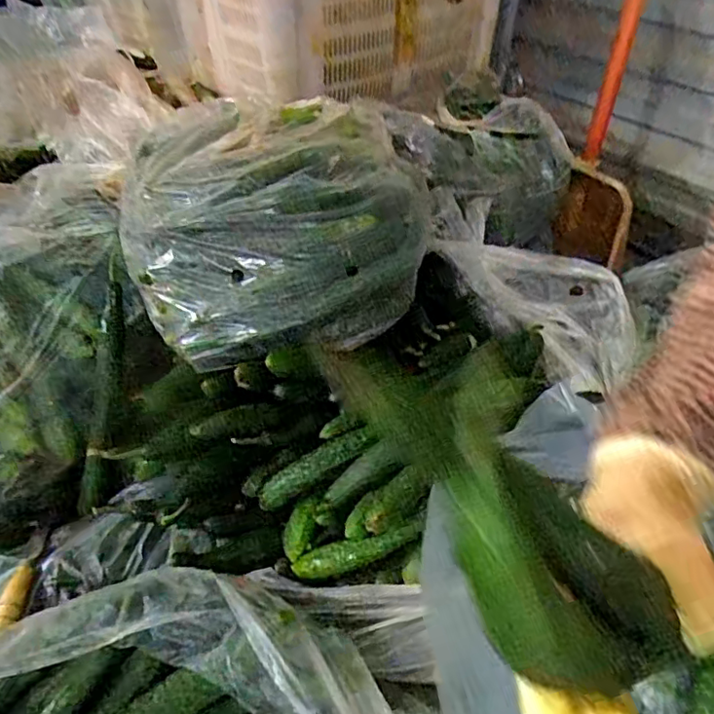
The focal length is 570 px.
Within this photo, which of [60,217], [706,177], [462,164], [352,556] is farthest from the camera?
[706,177]

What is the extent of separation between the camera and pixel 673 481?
0.290m

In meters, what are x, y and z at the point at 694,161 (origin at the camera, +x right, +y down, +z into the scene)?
(0.666, -0.387, 1.142)

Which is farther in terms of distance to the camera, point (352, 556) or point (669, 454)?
point (352, 556)

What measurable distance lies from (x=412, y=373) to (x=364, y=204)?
0.200 metres

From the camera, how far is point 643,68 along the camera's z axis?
3.635 feet

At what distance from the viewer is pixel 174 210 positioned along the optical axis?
0.592 meters

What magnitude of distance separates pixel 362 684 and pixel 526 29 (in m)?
1.310

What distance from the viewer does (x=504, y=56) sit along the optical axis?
127.5 centimetres

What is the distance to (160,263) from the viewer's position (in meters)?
0.604

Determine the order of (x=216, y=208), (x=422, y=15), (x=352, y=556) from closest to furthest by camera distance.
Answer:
(x=352, y=556)
(x=216, y=208)
(x=422, y=15)

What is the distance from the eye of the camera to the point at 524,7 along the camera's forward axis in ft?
4.011

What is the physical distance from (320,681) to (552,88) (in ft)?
4.489

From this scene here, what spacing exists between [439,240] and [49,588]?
586 mm

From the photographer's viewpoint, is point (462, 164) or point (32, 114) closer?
point (462, 164)

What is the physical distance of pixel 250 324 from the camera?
1.947 ft

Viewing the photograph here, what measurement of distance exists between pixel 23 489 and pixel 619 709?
587 millimetres

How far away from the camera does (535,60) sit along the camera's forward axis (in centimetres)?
131.5

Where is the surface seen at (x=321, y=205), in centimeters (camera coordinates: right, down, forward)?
(-3.7, -15.9, 60.2)

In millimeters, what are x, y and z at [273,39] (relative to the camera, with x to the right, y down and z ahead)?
(-144, -544, 987)

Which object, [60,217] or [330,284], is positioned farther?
[60,217]

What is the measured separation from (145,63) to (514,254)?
815 millimetres

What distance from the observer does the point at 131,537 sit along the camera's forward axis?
0.598 m
